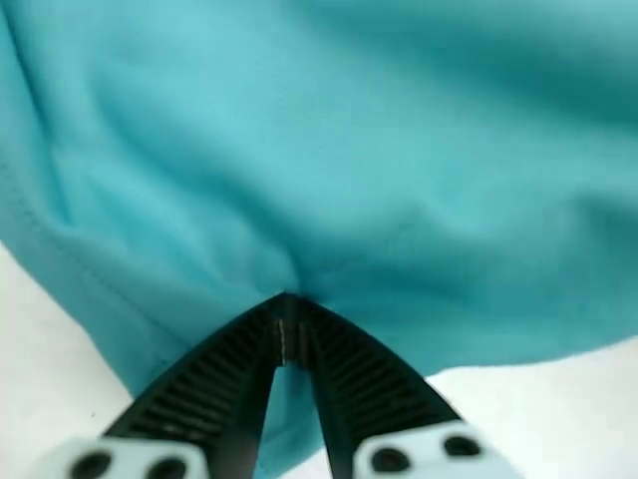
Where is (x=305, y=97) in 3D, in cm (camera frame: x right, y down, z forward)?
(-0.3, -3.4, 10.8)

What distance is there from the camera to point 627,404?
12.4cm

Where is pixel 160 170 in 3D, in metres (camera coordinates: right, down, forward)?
(-0.039, -0.017, 0.112)

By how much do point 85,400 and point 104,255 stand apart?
49 mm

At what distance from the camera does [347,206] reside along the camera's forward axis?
109 millimetres

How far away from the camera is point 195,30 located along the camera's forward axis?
4.15 inches

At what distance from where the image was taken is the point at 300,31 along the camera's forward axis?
0.344 feet

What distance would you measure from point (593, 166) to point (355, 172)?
5.7cm

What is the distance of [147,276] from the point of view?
0.375 ft

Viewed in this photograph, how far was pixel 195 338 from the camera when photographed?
0.393 feet

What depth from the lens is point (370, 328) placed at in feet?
0.389

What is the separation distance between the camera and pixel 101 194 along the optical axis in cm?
11.2

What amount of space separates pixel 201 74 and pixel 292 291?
0.058 meters

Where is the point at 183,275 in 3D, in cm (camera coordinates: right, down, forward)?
(-3.4, 0.9, 11.5)

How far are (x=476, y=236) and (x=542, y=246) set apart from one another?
0.058 feet

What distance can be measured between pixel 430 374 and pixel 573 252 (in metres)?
0.048

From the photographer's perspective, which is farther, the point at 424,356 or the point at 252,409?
the point at 424,356

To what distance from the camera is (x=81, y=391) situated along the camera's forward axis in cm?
13.1

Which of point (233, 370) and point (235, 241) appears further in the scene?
point (235, 241)

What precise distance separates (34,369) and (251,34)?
0.361 ft
